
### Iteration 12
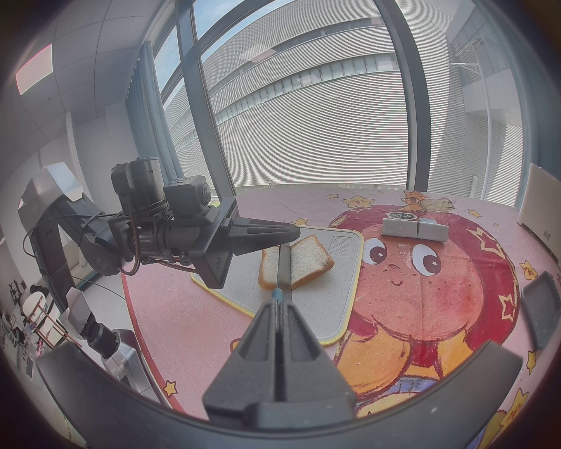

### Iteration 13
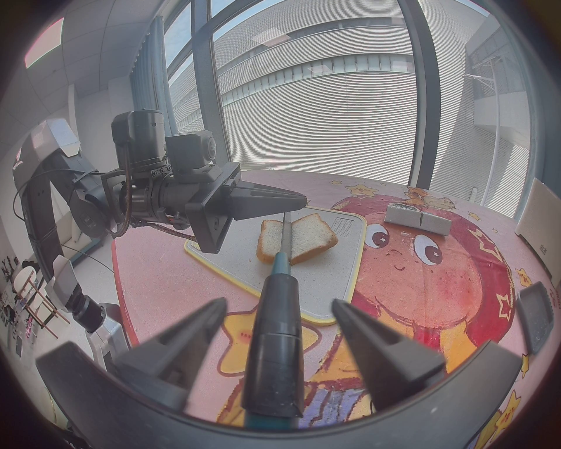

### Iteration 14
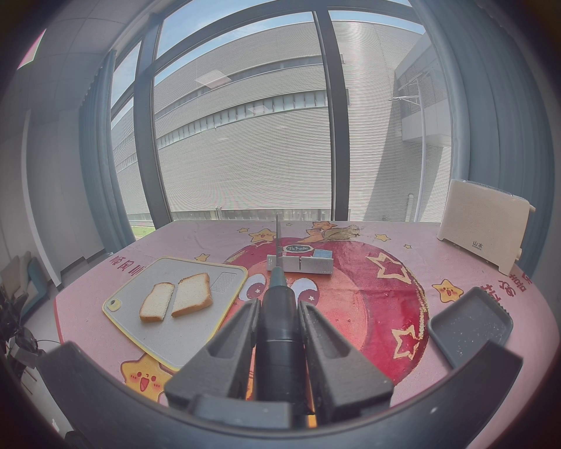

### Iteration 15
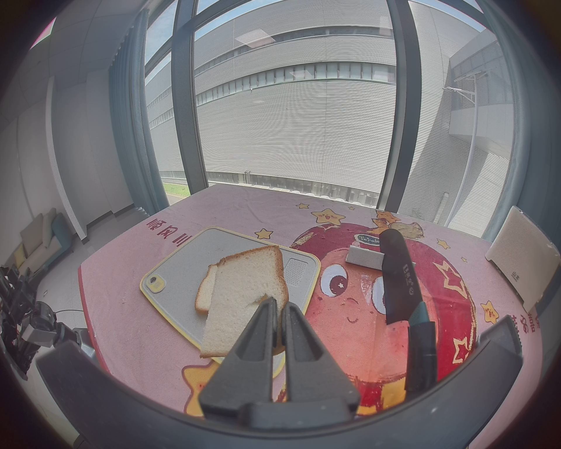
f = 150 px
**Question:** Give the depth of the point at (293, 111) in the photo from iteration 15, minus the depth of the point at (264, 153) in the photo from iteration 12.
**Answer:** -34.0 cm

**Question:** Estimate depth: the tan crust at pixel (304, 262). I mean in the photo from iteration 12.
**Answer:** 20.1 cm

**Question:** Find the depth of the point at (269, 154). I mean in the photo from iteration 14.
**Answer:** 80.7 cm

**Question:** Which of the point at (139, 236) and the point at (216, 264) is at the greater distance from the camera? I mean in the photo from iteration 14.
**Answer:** The point at (139, 236)

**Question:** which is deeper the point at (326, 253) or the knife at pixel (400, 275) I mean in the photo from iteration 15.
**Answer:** The point at (326, 253)

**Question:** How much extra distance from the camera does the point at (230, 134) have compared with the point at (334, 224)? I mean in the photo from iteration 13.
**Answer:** 94.8 cm

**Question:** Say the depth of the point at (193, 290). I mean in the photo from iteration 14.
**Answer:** 20.7 cm

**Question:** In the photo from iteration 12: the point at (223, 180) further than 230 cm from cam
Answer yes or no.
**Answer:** No

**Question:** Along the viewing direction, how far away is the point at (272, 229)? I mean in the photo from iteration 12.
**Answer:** 15.4 cm

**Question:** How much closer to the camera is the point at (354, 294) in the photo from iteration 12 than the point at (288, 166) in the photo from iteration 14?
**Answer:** 65.6 cm

